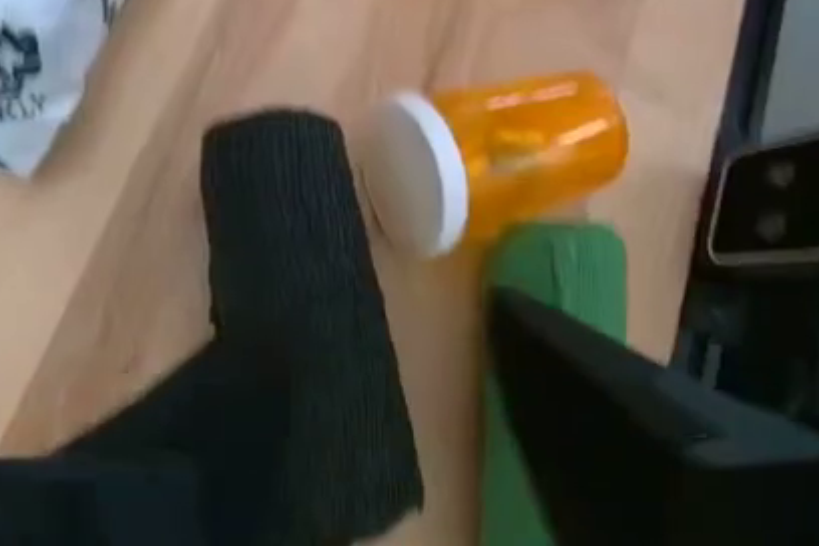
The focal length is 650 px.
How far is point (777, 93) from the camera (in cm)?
24.7
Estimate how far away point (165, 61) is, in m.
0.184
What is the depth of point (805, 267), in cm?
17.5
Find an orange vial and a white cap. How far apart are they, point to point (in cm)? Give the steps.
Orange vial: at (496, 151), depth ≈ 16.4 cm
White cap: at (412, 167), depth ≈ 16.1 cm
Difference in the image plane ≈ 2.2 cm
Depth difference = 16.4 - 16.1 = 0.3 cm
Total distance = √(difference in the image plane² + depth difference²) = √(2.2² + 0.3²) = 2.2 cm
